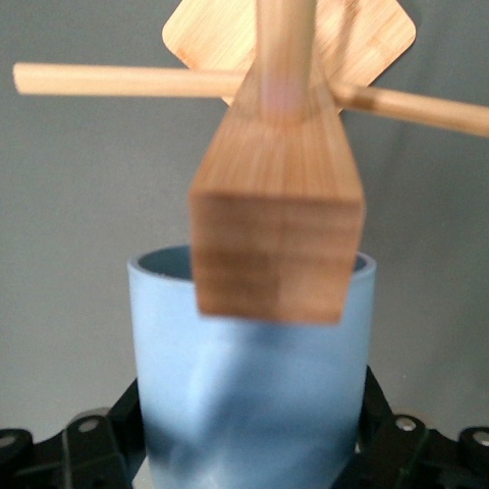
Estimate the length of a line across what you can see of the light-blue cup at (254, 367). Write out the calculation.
Real size ≈ 6.6 cm
Opposite edges: (137, 367), (365, 367)
Size in the image = 365 − 137 = 228 px
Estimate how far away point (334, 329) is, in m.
0.101
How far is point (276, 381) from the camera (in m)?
0.098
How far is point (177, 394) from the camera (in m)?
0.104
